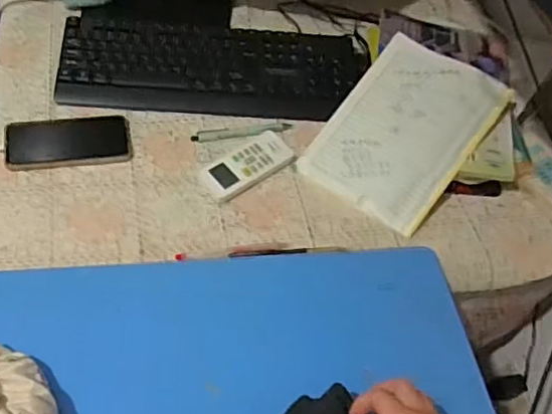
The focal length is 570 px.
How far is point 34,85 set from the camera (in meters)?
0.795

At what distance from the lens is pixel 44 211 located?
2.245 feet

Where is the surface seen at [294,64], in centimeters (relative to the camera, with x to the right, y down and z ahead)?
(2.1, -20.7, 86.6)

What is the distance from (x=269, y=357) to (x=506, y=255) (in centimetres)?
34.6

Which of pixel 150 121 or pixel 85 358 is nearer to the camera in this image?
pixel 85 358

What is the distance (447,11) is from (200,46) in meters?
0.443

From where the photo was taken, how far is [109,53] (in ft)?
2.655

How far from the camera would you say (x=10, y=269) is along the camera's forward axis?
24.57 inches

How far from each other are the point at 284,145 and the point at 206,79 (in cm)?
15.6

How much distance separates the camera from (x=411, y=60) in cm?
85.8

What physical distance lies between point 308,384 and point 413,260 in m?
0.219

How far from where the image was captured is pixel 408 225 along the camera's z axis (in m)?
0.755

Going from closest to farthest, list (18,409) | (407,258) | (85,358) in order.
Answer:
(18,409) < (85,358) < (407,258)

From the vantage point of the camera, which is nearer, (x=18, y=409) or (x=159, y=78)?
(x=18, y=409)

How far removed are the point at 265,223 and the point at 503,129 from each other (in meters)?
0.352

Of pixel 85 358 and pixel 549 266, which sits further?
pixel 549 266

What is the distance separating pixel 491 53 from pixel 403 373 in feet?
1.682

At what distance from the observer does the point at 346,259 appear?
71.7 centimetres

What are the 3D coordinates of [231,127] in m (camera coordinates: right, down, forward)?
(-0.065, -0.111, 0.807)

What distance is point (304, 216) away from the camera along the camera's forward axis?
74.8 cm

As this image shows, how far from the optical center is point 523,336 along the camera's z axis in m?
1.000

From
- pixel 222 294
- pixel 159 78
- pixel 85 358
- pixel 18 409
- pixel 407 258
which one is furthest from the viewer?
pixel 159 78

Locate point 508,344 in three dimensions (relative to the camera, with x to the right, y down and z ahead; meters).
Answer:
(0.390, 0.238, 1.033)
